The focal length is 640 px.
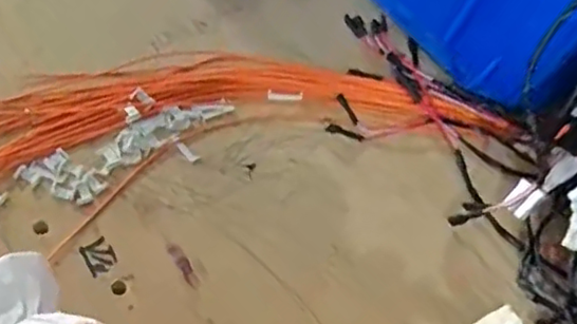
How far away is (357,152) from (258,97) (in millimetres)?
65

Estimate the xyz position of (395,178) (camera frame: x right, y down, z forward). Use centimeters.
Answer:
(5.8, 1.0, 37.5)

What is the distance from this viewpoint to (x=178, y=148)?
35.2 centimetres

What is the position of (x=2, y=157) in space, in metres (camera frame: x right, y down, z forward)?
(-0.151, -0.003, 0.320)

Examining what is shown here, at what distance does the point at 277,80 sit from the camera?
0.39m

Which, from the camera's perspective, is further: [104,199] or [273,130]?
[273,130]

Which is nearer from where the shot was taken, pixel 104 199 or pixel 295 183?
pixel 104 199

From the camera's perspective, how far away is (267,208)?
1.149 ft

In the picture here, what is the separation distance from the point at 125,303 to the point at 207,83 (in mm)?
142

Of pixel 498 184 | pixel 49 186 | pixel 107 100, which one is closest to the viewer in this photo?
pixel 49 186

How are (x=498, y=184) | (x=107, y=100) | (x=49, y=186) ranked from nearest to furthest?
(x=49, y=186) < (x=107, y=100) < (x=498, y=184)

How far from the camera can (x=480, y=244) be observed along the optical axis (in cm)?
36.5

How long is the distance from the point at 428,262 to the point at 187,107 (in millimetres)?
156

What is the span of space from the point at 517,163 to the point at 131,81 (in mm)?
228

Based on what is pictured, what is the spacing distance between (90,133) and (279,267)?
127 mm

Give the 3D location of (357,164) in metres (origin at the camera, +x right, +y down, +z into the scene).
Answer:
(0.037, 0.002, 0.374)

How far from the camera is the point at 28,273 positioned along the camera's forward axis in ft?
0.72

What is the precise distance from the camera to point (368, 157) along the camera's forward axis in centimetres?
37.8

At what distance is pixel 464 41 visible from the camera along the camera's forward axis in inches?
16.35

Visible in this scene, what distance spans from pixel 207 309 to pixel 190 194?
0.212ft

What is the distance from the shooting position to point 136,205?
1.081 feet

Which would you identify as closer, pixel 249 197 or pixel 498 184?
pixel 249 197

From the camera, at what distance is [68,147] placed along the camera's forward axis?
0.33 meters
